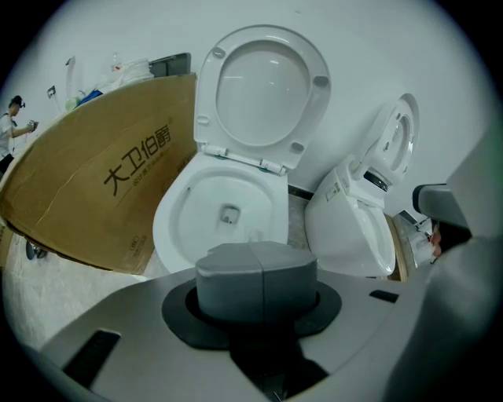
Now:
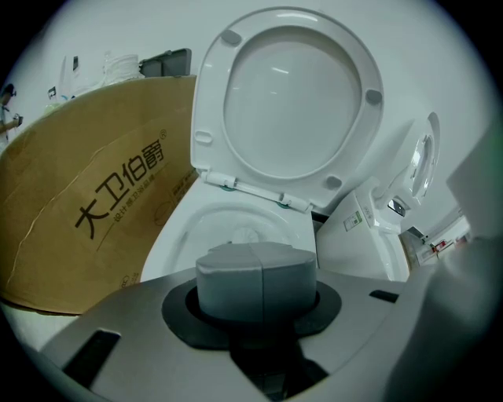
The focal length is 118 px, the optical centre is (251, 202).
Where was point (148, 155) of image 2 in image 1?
[159, 136]
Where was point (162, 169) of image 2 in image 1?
[169, 148]
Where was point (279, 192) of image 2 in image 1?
[259, 159]
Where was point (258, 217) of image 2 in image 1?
[245, 181]
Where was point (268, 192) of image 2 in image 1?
[251, 159]
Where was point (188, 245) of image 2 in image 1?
[190, 198]
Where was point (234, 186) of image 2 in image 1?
[225, 155]
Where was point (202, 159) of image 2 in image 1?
[202, 135]
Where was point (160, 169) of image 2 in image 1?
[168, 148]
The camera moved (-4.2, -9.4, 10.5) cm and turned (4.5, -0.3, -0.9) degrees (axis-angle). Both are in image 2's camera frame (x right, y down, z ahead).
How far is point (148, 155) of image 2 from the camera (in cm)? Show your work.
Match in image 1: (159, 136)
Lens distortion: too large to triangulate
Depth by eye ≈ 28.8 cm
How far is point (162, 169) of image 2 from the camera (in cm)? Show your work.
Match in image 1: (169, 148)
Lens distortion: too large to triangulate
Depth by eye ≈ 36.9 cm
